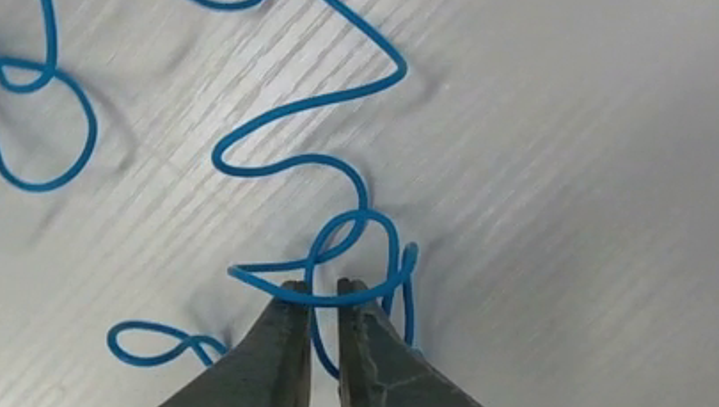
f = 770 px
Can you tell how far pixel (252, 226) is from the camera? Tell me briefly.
=> From where the picture was taken, pixel (252, 226) is about 168 mm away.
How much distance lies between pixel (702, 352) and pixel (604, 292), point to point? Tell me briefly.
=> Pixel (702, 352) and pixel (604, 292) sit about 22 mm from each other.
For this image, is pixel (194, 217) less than 400 mm away from the camera?
=> Yes
how far is pixel (16, 141) from pixel (361, 34) in real life
Tell me briefly.
=> distance from pixel (361, 34) to pixel (16, 141) is roughly 85 mm
